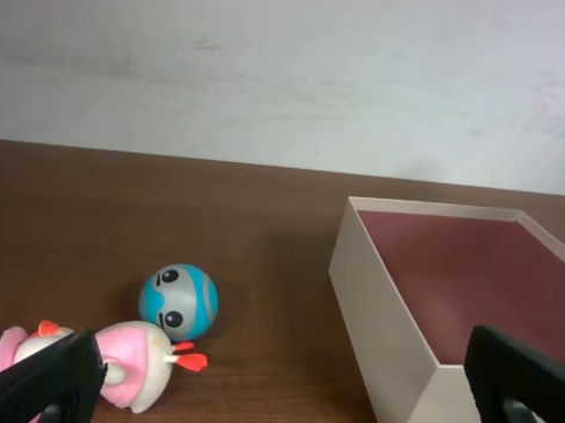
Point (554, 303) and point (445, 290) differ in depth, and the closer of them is point (554, 303).
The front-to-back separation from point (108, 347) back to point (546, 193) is 48.5 cm.
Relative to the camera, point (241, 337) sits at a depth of 31.6 cm.
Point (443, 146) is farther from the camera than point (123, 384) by 41.4 cm.
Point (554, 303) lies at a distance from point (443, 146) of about 36.4 cm.
